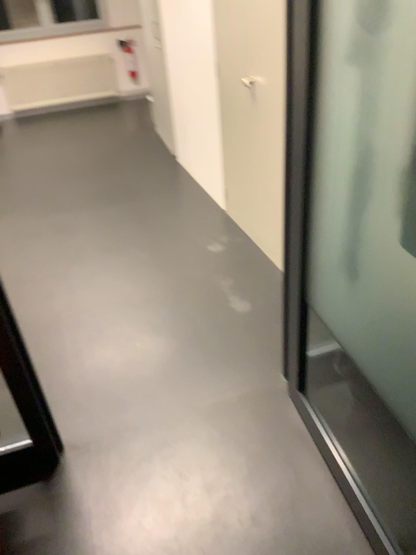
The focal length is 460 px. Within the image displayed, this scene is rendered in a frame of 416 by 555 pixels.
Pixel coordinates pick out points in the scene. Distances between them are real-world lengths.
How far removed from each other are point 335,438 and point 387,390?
602 mm

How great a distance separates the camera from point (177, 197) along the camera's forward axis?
381 centimetres

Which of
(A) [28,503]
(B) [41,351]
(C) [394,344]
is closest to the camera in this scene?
(C) [394,344]

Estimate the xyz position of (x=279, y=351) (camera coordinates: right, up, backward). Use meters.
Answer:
(0.33, -0.36, -2.09)

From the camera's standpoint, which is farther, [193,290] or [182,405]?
[193,290]

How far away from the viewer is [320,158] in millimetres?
1223

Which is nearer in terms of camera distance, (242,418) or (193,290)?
(242,418)

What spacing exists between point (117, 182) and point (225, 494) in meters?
3.27

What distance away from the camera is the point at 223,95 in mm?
3066

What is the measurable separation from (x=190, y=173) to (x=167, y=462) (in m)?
3.05

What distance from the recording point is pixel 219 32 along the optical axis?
2.88m

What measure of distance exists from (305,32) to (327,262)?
85cm

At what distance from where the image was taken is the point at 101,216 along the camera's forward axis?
358 cm

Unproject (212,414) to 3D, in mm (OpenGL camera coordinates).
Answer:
(21, -557, -1812)

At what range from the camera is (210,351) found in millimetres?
2131

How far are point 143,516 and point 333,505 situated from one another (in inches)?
23.7

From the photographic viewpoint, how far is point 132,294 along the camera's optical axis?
2586 mm

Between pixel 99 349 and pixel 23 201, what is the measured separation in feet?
7.57

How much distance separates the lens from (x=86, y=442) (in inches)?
68.8

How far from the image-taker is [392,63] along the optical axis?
32.8 inches

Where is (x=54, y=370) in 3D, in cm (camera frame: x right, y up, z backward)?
(-69, -45, -211)

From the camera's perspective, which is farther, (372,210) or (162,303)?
(162,303)

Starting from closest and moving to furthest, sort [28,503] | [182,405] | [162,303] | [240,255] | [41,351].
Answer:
[28,503]
[182,405]
[41,351]
[162,303]
[240,255]
